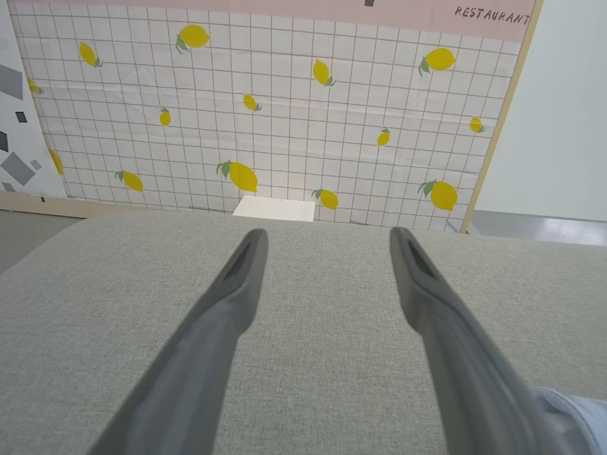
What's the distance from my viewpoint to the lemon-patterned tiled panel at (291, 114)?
roughly 80.7 cm
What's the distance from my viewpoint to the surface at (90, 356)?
roughly 22.6 cm
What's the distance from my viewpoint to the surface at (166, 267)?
roughly 31.5 cm
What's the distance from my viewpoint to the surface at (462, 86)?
roughly 73.4 cm
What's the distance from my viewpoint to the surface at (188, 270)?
roughly 31.1 cm
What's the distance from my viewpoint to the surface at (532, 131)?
roughly 91.7 cm
